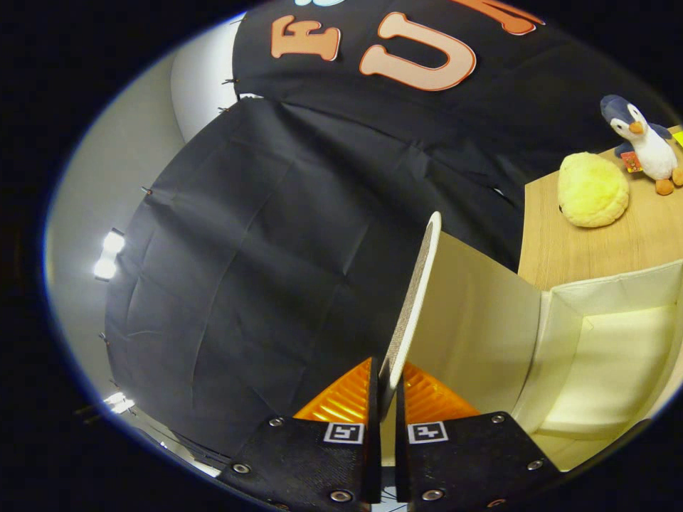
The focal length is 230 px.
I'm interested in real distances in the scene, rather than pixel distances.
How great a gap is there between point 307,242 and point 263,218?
184 millimetres

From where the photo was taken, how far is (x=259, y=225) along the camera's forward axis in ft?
2.47

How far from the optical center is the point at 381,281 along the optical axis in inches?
29.83

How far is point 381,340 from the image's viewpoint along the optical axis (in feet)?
2.37

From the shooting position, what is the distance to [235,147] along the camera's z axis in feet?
2.62

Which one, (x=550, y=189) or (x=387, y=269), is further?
(x=387, y=269)

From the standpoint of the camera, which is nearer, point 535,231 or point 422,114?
point 535,231

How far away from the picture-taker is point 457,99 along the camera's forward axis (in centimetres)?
49.3

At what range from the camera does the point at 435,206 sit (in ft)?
2.64

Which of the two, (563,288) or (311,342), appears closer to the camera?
(563,288)

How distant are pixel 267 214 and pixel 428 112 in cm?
67.7

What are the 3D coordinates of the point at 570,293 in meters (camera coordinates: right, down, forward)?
(0.268, 0.049, 0.174)

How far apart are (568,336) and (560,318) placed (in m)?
0.04

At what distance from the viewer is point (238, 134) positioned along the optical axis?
0.81 m

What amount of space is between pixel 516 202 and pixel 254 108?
1253mm

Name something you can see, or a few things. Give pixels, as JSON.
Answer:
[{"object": "storage box lid", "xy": [413, 306]}, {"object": "wooden table", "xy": [641, 235]}]

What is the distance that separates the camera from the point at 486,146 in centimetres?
63.9

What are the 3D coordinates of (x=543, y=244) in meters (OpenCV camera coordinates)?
(0.453, -0.038, 0.383)
